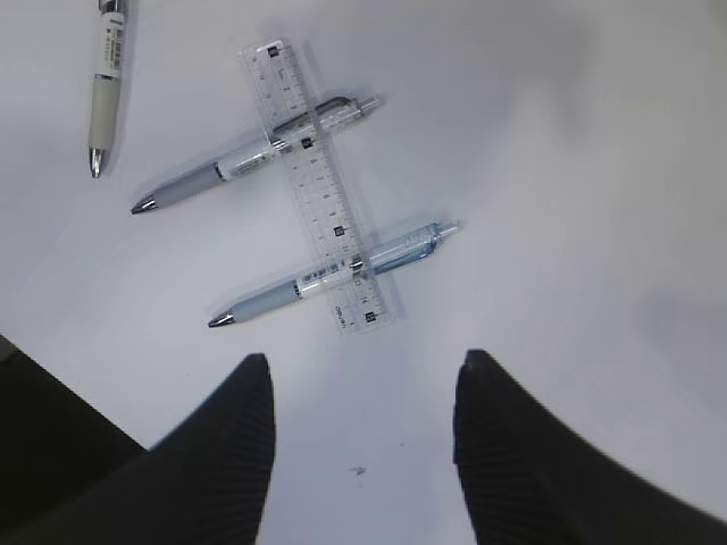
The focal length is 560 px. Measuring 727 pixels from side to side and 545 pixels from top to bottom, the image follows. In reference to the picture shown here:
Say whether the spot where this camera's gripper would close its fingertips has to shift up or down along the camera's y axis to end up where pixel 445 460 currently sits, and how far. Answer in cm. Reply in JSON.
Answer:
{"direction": "down", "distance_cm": 9.5}

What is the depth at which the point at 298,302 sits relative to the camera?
31.7cm

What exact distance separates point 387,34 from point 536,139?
0.321ft

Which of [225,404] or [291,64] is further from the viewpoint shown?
[291,64]

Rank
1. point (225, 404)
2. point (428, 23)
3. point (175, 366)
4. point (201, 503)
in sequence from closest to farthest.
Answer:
1. point (201, 503)
2. point (225, 404)
3. point (428, 23)
4. point (175, 366)

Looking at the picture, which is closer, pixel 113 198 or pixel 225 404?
pixel 225 404

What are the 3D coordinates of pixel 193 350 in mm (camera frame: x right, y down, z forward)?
(-99, 57, 323)

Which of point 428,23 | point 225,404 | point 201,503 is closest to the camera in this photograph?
point 201,503

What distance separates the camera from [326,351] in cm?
31.9

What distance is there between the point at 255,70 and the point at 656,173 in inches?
8.78

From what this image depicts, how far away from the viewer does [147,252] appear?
0.32 meters

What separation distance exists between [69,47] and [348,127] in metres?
0.16

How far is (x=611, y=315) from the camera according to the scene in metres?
0.31

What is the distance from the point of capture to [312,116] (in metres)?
0.30

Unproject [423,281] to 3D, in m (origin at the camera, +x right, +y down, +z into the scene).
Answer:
(0.032, 0.017, 0.312)

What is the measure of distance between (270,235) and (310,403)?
3.93 inches

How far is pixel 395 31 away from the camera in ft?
0.99

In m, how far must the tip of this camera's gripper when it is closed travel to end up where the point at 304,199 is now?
0.20

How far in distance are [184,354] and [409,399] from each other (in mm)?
132

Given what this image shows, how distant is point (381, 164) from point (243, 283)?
0.338 ft

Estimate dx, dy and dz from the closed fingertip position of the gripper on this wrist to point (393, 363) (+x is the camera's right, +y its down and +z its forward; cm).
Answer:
(1.7, 3.9, 19.7)

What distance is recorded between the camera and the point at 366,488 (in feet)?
1.07

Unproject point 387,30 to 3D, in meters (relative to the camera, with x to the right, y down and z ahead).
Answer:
(0.012, -0.119, 0.301)

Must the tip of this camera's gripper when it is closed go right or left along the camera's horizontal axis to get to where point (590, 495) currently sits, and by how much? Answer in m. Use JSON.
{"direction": "right", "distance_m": 0.028}

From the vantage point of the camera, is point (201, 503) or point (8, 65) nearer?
point (201, 503)

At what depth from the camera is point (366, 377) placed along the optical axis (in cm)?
31.9

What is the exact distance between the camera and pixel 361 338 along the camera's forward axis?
0.32 metres
